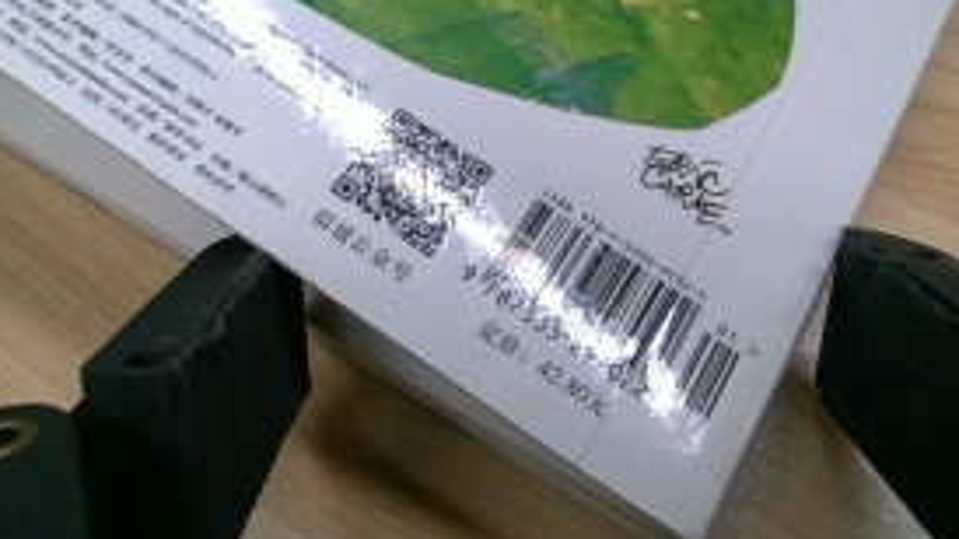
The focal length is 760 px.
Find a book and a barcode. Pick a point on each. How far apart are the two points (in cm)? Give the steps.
Book: at (509, 64), depth ≈ 9.2 cm
Barcode: at (558, 257), depth ≈ 8.5 cm
Difference in the image plane ≈ 2.4 cm
Depth difference = 9.2 − 8.5 = 0.7 cm
Distance = √(difference in the image plane² + depth difference²) = √(2.4² + 0.7²) = 2.5 cm
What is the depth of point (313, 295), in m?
0.103
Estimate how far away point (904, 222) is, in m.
0.118
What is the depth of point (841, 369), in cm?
8.7
